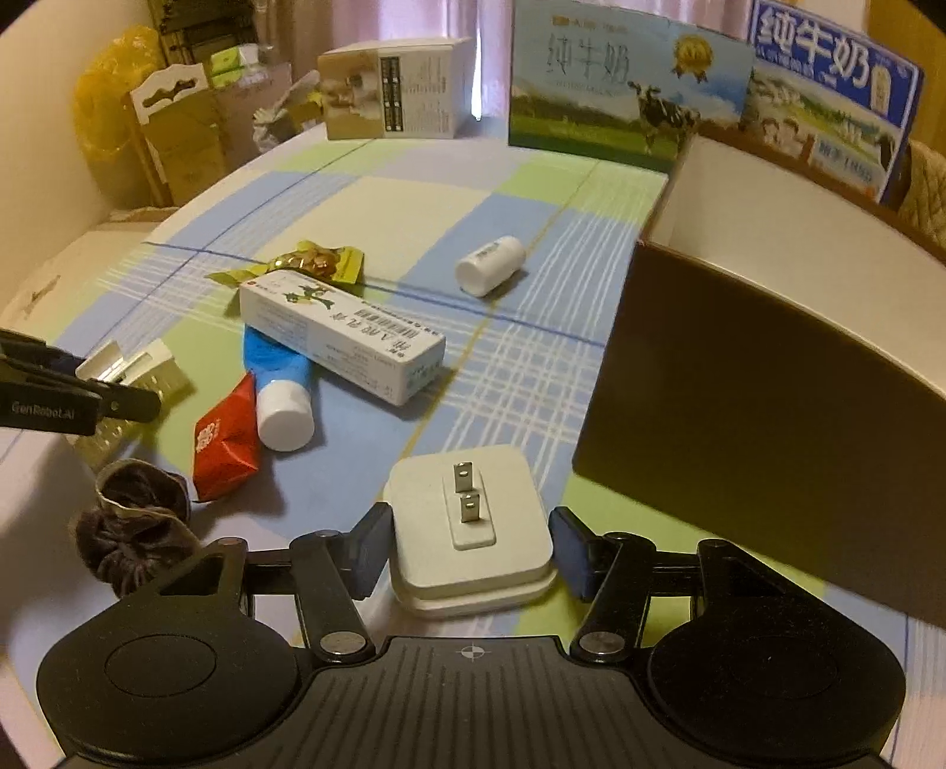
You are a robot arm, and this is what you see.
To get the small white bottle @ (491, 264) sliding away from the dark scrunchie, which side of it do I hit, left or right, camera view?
left
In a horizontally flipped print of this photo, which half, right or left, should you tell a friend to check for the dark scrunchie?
right
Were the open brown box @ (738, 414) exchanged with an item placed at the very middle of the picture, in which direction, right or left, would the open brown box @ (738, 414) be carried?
left
